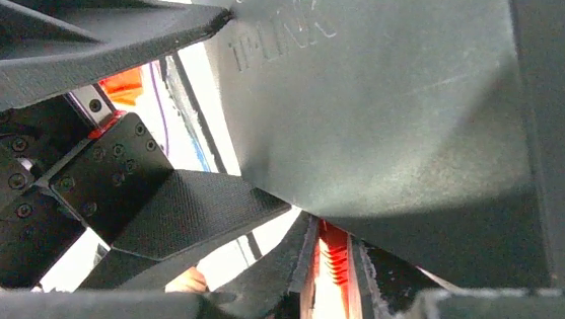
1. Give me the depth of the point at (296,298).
Depth: 75 millimeters.
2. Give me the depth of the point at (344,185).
Depth: 101 millimeters.
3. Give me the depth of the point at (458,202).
Depth: 65 millimeters.
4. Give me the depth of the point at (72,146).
Depth: 201 millimeters.
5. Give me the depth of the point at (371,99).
Depth: 78 millimeters.
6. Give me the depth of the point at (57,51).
Depth: 144 millimeters.
